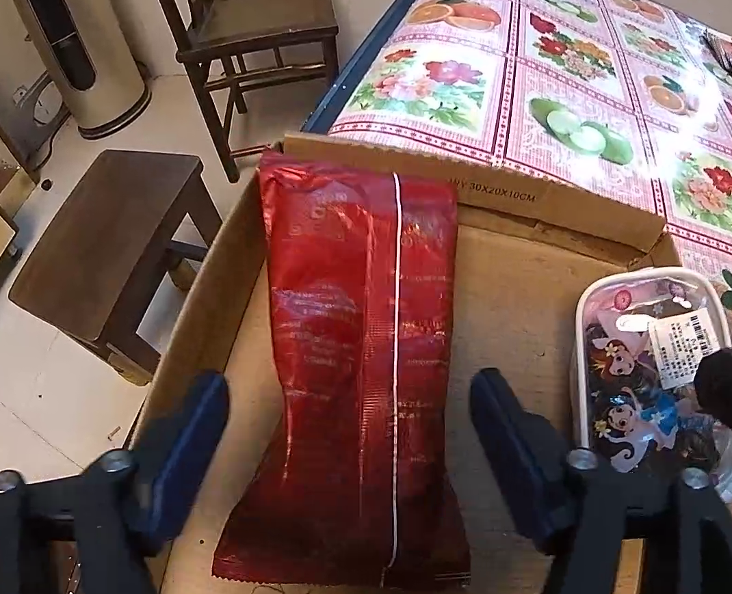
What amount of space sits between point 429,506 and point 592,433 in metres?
0.063

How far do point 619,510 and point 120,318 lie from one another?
62.3cm

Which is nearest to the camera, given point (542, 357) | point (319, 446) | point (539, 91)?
point (319, 446)

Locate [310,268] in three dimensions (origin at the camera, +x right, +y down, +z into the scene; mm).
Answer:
(-18, -9, 139)

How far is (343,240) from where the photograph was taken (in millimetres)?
142

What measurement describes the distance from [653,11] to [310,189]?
59.3 cm

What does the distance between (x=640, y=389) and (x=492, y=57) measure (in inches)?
10.24

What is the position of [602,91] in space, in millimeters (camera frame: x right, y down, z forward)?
(197, -164, 278)

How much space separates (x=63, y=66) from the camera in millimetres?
1076

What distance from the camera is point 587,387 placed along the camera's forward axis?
138 mm

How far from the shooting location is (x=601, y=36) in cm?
32.8

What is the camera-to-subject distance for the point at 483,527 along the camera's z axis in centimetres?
13.3

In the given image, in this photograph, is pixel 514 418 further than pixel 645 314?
No

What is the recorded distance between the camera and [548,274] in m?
0.190

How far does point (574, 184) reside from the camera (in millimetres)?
228

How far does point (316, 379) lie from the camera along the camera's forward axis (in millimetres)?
128

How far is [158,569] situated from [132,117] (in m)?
1.762

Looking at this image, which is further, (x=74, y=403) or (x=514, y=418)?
(x=74, y=403)

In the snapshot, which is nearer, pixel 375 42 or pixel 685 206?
pixel 685 206

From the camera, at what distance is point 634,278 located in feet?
0.481

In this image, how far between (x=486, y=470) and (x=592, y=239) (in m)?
0.124

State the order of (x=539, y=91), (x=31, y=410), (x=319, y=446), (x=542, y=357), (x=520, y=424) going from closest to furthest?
1. (x=520, y=424)
2. (x=319, y=446)
3. (x=542, y=357)
4. (x=539, y=91)
5. (x=31, y=410)

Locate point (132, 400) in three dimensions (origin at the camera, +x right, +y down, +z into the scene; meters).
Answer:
(-0.562, 0.262, 0.893)
